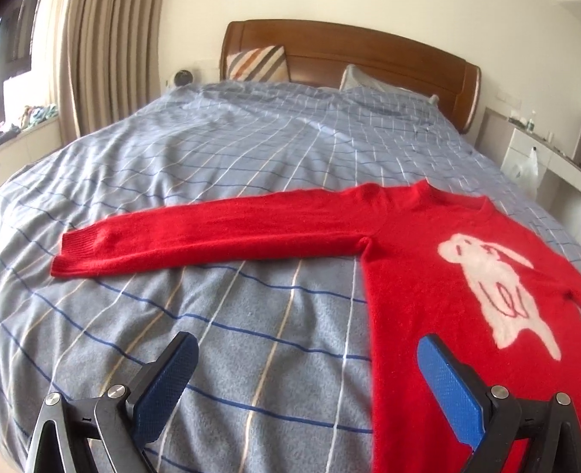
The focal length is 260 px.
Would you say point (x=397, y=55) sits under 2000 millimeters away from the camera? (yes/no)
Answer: yes
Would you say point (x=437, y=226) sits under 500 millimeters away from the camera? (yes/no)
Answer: yes
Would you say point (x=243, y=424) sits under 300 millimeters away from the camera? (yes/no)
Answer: yes
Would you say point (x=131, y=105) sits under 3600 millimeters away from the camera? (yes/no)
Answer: yes
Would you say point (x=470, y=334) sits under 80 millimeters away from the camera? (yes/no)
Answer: no
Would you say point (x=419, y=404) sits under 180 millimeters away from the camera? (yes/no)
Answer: yes
